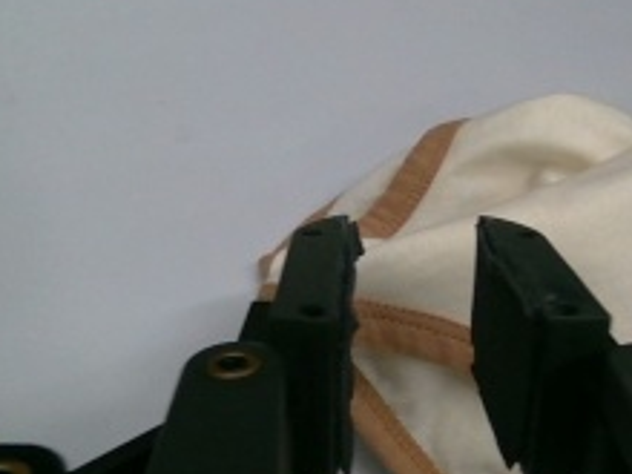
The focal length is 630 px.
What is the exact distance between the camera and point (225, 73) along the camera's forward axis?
268 millimetres

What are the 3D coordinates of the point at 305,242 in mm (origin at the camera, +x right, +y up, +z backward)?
(-1, -1, -100)

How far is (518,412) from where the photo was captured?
3.18 inches

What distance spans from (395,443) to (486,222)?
7.9 centimetres

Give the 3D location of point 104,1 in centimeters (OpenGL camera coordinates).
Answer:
(-9.2, 10.4, -28.8)

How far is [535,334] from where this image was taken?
0.250 feet

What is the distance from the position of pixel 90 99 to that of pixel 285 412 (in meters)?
0.21

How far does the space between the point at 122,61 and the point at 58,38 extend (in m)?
0.03

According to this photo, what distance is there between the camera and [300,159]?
0.24 metres

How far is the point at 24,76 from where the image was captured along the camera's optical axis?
250 millimetres

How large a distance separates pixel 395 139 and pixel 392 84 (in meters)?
0.04

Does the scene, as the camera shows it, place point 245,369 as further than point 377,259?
No

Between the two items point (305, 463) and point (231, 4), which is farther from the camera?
point (231, 4)

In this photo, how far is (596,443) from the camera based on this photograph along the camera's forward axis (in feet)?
0.24

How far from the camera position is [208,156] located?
236mm

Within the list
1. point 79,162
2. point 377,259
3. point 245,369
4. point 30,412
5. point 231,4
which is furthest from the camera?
point 231,4

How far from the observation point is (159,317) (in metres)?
0.19

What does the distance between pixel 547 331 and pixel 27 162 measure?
19.7cm

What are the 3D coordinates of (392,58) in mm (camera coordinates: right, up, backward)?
(36, 83, -292)

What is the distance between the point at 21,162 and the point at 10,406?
0.09 m

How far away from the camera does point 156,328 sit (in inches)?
7.38

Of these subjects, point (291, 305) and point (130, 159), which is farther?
point (130, 159)

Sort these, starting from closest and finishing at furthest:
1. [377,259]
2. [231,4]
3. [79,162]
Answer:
[377,259], [79,162], [231,4]
